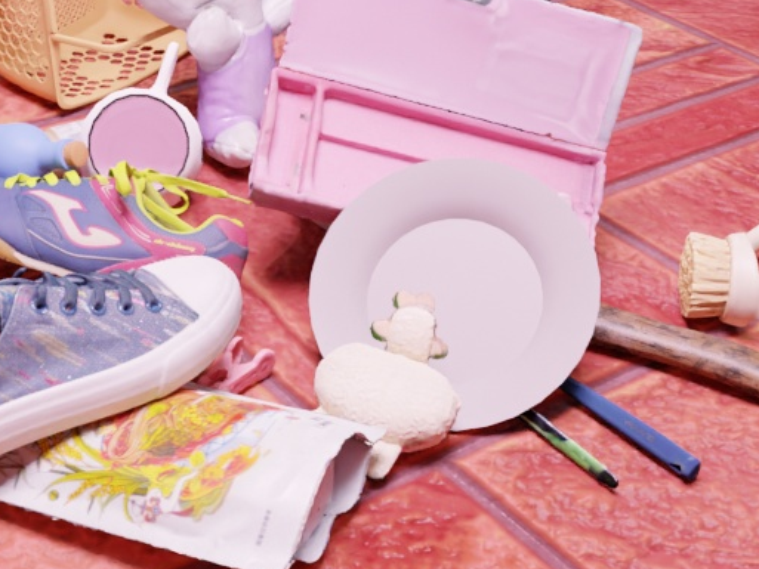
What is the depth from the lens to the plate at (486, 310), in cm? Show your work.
Edge pixels: (307, 299), (600, 299)
True size across the view ≈ 17.8 cm
Apparent size = 600 − 307 = 293 px
Focal length ≈ 1360 px
Depth = focal length × true size / apparent size = 1360 × 17.8 / 293 = 82.6 cm
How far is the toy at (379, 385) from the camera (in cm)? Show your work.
Edge pixels: (318, 405), (436, 322)
True size across the view ≈ 8.3 cm
Apparent size = √((436 − 318)² + (405 − 322)²) = 144 px
Depth = focal length × true size / apparent size = 1360 × 8.3 / 144 = 78.4 cm
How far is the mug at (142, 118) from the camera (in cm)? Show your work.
Edge pixels: (176, 42), (176, 177)
True size across the view ≈ 9.7 cm
Apparent size = 177 − 42 = 135 px
Depth = focal length × true size / apparent size = 1360 × 9.7 / 135 = 97.7 cm
